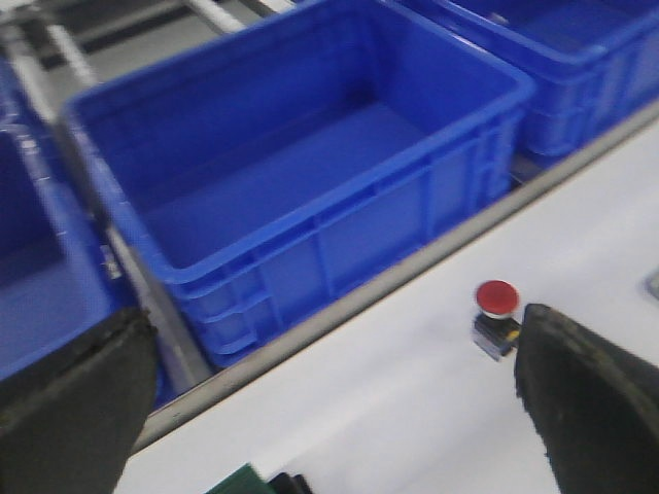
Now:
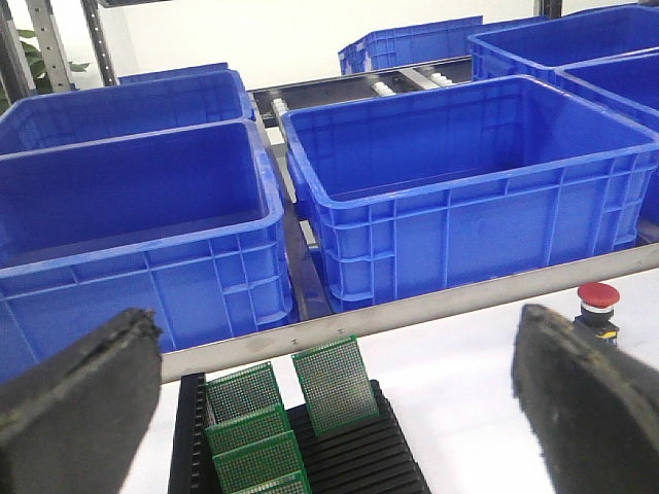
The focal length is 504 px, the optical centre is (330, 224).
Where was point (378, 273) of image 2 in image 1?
[253, 311]
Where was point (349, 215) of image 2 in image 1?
[201, 282]
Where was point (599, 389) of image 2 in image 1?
on the gripper
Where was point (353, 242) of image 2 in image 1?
[214, 300]
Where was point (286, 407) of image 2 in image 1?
out of view
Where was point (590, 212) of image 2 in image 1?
[463, 174]
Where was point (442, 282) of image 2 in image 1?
[327, 293]
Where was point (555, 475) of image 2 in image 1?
on the gripper
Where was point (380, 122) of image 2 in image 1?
[202, 85]
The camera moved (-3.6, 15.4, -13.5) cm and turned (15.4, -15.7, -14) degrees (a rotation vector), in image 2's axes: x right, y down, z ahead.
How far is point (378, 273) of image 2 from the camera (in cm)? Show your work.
In image 1: (253, 311)
Lens distortion: small
Without the rotation = (253, 311) rotated by (-15.4, 15.7, 14) degrees = (353, 453)
Disparity in y = 453 − 273 = 180 px
Pixels from centre = 453 − 224 = 229 px
Depth = (focal length × move down − pixels from centre × move ahead) ÷ disparity = (504 × 15.4 − 229 × (-13.5)) ÷ 180 = (7761.6 − (-3091.5)) ÷ 180 = 10853.1 ÷ 180 = 60.3 cm
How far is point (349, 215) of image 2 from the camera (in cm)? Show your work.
In image 1: (201, 282)
Lens distortion: small
Without the rotation = (201, 282) rotated by (-15.4, 15.7, 14) degrees = (310, 404)
Disparity in y = 404 − 215 = 189 px
Pixels from centre = 404 − 224 = 180 px
Depth = (focal length × move down − pixels from centre × move ahead) ÷ disparity = (504 × 15.4 − 180 × (-13.5)) ÷ 189 = (7761.6 − (-2430)) ÷ 189 = 10191.6 ÷ 189 = 53.9 cm
